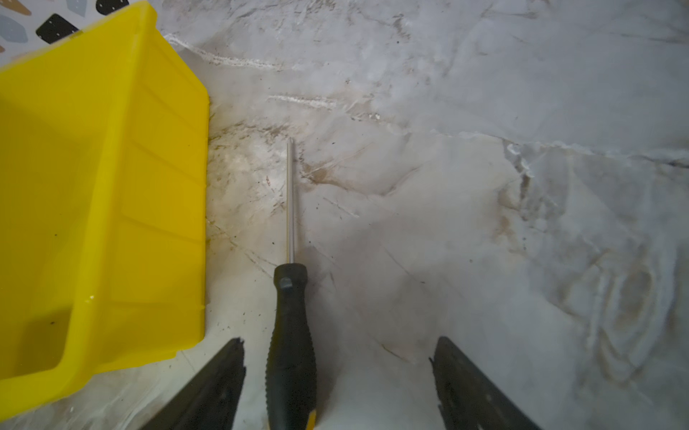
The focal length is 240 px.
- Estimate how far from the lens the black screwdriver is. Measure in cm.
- 11.8 centimetres
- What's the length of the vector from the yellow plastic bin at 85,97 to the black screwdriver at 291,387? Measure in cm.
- 30.2 centimetres
